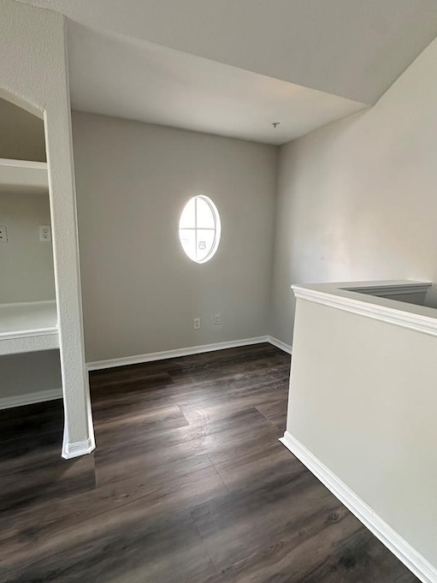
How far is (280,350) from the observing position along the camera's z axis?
3.59 meters

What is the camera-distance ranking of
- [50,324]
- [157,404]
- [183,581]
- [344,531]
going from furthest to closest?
[157,404] > [50,324] > [344,531] > [183,581]

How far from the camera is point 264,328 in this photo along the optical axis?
3.87 metres

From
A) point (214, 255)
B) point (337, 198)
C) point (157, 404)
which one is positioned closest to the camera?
point (157, 404)

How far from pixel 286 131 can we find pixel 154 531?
133 inches

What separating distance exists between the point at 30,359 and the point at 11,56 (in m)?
1.96

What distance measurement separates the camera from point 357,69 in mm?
2052

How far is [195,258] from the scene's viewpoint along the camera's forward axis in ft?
11.0

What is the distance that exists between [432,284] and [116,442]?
247 centimetres

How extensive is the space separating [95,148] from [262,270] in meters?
2.26

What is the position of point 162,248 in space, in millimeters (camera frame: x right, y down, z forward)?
(-606, -456, 3026)

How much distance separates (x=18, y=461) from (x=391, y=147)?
11.2 ft

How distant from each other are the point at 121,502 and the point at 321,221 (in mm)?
2845

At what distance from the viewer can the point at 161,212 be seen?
2.96 meters

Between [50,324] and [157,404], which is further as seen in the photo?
[157,404]

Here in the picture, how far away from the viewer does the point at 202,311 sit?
338 centimetres

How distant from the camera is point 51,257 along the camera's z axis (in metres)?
2.23

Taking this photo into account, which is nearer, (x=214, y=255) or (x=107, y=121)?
(x=107, y=121)

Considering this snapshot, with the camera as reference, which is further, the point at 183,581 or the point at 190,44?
the point at 190,44

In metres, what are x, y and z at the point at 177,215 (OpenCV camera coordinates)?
(-0.44, -0.81, 3.04)

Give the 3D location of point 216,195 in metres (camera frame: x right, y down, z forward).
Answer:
(-0.03, -1.07, 3.22)

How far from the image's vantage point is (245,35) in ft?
5.44

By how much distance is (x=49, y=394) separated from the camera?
234cm
